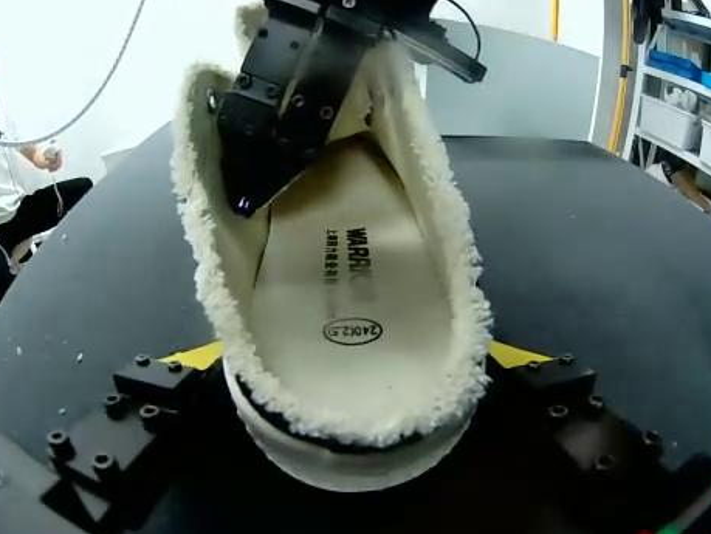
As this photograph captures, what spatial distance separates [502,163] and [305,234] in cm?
23.3

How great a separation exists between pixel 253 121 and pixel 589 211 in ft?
0.801

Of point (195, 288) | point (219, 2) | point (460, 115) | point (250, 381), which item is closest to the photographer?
point (250, 381)

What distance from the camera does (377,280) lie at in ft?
0.389

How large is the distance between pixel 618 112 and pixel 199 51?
7.302 ft

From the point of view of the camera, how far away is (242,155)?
122 mm

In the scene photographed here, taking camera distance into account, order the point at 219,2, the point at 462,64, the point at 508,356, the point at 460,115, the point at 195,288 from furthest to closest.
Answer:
the point at 219,2
the point at 460,115
the point at 195,288
the point at 462,64
the point at 508,356

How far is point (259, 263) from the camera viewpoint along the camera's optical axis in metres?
0.127

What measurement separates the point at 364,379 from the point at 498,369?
39 millimetres

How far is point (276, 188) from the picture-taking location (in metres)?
0.129

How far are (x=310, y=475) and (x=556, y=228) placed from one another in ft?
0.660

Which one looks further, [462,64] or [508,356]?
[462,64]

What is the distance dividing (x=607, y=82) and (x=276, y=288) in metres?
2.298

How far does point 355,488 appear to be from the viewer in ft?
0.248

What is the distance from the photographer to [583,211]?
0.207 meters

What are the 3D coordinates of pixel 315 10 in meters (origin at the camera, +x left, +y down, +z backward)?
(0.015, -0.094, -0.092)

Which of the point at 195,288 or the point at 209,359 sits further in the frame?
the point at 195,288

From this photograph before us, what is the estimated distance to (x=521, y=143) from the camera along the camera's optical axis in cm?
34.7

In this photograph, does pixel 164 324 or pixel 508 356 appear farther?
pixel 164 324

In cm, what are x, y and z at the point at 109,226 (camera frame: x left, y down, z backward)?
(18.9, -2.5, -19.7)

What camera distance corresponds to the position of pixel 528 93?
33.1 cm

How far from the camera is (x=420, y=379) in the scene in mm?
80

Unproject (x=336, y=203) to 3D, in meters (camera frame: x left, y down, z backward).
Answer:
(0.009, -0.030, -0.150)
